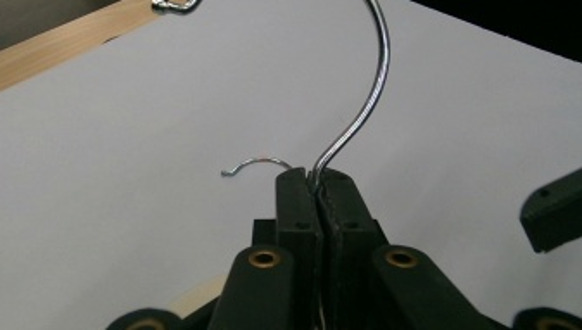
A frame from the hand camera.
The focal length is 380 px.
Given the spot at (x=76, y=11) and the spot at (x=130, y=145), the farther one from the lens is the spot at (x=76, y=11).
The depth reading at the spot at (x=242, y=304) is 6 centimetres.
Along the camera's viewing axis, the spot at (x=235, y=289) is 6 centimetres out.
